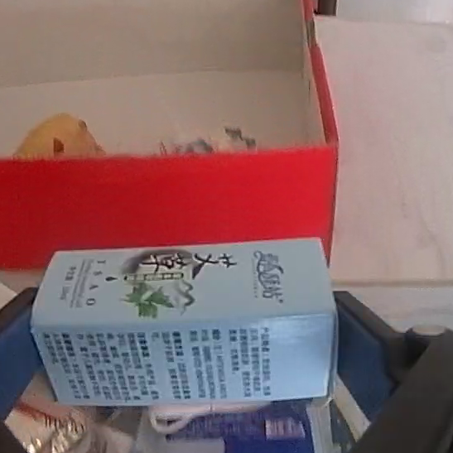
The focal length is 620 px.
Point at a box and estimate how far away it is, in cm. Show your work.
Location: (187, 321)
Opposite edges: (33, 334), (336, 318)
Apparent size = sqrt((336 - 33)^2 + (334 - 318)^2) = 303 px
Actual size ≈ 6.2 cm
Distance from the camera = focal length * actual size / apparent size = 620 * 6.2 / 303 = 12.7 cm
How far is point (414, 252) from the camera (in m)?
0.37
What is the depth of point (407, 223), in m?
0.39
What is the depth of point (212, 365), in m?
0.12
